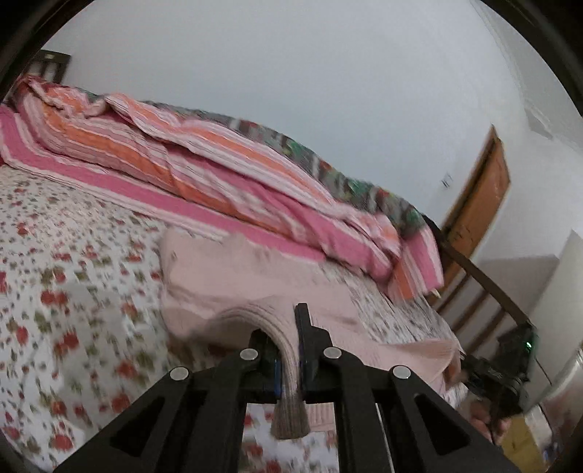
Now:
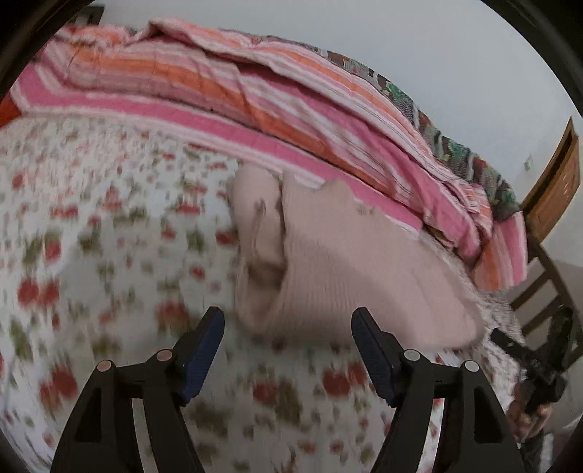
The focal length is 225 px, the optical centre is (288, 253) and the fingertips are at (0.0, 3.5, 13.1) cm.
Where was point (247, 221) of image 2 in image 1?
[167, 264]
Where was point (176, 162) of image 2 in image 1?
[125, 227]
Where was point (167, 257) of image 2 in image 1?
[124, 285]
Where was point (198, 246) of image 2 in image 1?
[141, 281]
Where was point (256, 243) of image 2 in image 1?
[170, 276]
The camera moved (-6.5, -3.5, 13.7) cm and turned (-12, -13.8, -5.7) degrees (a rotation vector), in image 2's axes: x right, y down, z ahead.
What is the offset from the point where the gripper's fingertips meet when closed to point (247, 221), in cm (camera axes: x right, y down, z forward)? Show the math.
Match in image 1: (167, 264)
Lens distortion: too large to triangulate
Depth ~ 18.8 cm
Right of the camera = (x - centre x) * depth / focal length = (247 - 288) * 18.8 / 225 = -3.4 cm
Down from the camera = (y - centre y) * depth / focal length = (221 - 253) * 18.8 / 225 = -2.7 cm
Offset = (right, down, depth) - fingertips = (-3.4, -2.7, 18.8) - (0.0, 3.5, 13.1) = (-3.4, -6.2, 5.7) cm
Between the fingers? no
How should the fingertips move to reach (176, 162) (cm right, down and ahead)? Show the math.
Match in image 1: (125, 227)
Lens distortion: too large to triangulate
Depth ~ 23.1 cm
Right of the camera ~ -13.5 cm
Down from the camera ~ -11.0 cm
Offset = (right, down, depth) - fingertips = (-13.5, -11.0, 23.1) - (0.0, 3.5, 13.1) = (-13.5, -14.5, 10.0) cm
Between the fingers? no
